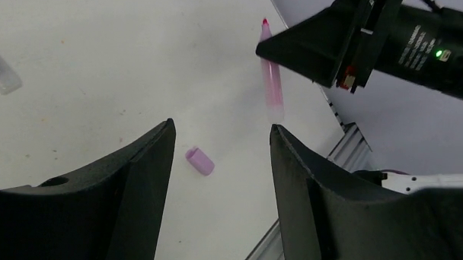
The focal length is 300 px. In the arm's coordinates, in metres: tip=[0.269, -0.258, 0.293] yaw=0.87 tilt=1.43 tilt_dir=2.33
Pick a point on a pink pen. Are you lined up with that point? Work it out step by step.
Pink pen: at (271, 76)
Where the gripper would land, going straight down: (81, 200)
Offset right in the image ≈ 0.098 m
Offset up in the image ≈ 0.100 m
Image right, in the arm's axes = (cos(yaw), sin(yaw)) = (cos(0.87), sin(0.87)) = (0.645, 0.764)
Image up, in the arm's axes = (-sin(yaw), cos(yaw)) = (-0.764, 0.645)
Move = offset right × image right + offset up × image up = 0.098 × (0.645, 0.764) + 0.100 × (-0.764, 0.645) = (-0.013, 0.139) m
New position = tip + move = (0.269, -0.258) + (-0.013, 0.139) = (0.256, -0.119) m
Length of the move = √((-0.013)² + 0.139²) = 0.140 m
Lined up (within 0.02 m)? 0.140 ≥ 0.02, so no
